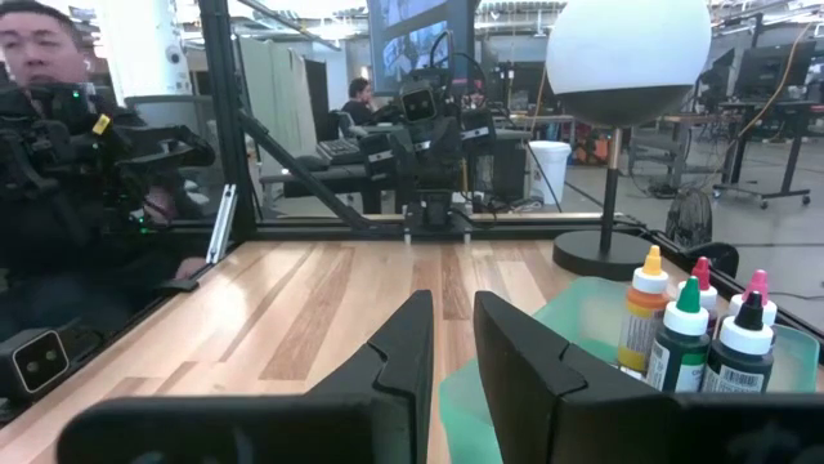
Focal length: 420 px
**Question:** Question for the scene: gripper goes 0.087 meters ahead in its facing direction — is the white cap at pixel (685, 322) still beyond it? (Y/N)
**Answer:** Y

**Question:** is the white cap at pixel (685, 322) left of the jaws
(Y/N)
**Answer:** N

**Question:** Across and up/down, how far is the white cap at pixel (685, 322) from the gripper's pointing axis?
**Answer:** 0.187 meters right, 0.109 meters down

